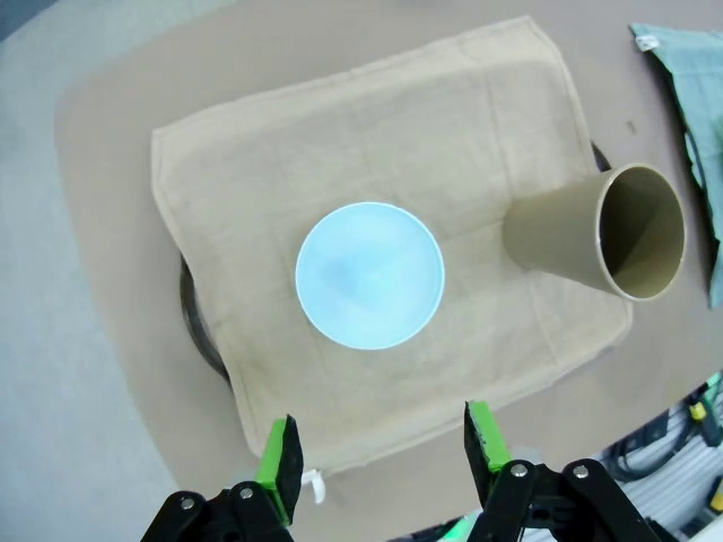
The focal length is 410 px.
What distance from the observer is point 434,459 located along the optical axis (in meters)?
0.411

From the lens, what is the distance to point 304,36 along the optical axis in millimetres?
339

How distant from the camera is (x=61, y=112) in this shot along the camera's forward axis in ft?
1.003

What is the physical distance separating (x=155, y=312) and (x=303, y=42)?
0.286 metres

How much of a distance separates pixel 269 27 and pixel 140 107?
0.142m

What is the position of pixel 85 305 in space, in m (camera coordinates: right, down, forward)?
(-0.259, 0.025, 0.334)

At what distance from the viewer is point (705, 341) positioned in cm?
43.6

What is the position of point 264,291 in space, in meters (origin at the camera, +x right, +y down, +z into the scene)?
(-0.079, 0.011, 0.350)

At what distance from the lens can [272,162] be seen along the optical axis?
1.097 feet

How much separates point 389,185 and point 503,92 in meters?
0.159

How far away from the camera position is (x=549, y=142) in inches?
14.50

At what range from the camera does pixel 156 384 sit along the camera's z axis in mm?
349

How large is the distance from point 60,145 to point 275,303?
0.875 feet

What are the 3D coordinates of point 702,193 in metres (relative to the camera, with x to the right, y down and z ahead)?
(0.454, -0.112, 0.391)

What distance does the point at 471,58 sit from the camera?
1.188 feet

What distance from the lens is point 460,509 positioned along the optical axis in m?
0.423

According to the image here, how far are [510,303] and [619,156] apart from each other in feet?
0.785

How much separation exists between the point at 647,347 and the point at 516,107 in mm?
350
